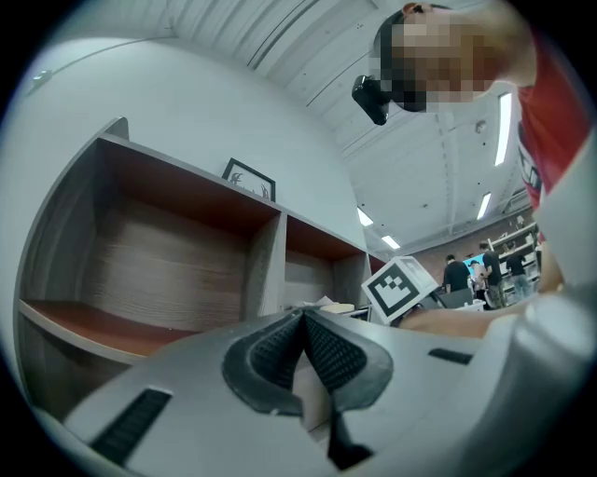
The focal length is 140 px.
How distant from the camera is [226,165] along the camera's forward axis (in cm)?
33.4

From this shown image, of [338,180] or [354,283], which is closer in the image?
[354,283]

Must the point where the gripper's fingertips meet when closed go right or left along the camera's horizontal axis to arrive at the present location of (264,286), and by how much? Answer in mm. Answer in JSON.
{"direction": "left", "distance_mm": 60}

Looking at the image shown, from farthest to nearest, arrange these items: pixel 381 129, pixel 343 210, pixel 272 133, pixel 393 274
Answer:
pixel 381 129 → pixel 343 210 → pixel 272 133 → pixel 393 274

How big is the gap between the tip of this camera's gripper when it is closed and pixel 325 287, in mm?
348

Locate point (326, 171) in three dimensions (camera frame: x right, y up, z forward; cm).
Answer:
(15.1, 38.2, 75.6)

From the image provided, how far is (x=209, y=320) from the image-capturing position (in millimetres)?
200

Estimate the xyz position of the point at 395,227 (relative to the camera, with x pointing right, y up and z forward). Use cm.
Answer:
(244.0, 27.0, 319.7)

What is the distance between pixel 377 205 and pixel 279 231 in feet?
9.383

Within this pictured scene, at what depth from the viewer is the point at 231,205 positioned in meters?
0.203

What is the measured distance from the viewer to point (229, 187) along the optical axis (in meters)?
0.172

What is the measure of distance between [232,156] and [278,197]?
7.28 inches

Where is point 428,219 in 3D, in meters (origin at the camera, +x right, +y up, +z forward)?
(3.207, 0.472, 2.764)

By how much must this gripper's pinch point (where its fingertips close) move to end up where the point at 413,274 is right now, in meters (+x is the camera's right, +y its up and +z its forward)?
(0.138, 0.007, 0.038)

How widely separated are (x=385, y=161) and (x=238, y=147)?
2.083 metres

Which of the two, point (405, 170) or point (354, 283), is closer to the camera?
point (354, 283)

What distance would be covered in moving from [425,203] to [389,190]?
107.9 cm

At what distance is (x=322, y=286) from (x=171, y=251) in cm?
39.7

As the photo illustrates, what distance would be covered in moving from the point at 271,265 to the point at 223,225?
0.459ft

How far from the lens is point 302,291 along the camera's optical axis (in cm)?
37.2

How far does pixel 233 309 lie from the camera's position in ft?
0.772

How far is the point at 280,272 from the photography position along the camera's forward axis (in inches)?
7.30

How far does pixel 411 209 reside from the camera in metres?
2.511

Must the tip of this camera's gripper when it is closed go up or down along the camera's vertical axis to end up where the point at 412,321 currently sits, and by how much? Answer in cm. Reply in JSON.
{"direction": "down", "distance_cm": 4.4}

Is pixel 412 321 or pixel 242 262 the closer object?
pixel 412 321

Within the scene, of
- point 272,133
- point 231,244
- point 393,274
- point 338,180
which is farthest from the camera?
point 338,180

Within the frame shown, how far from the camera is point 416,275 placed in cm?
15.0
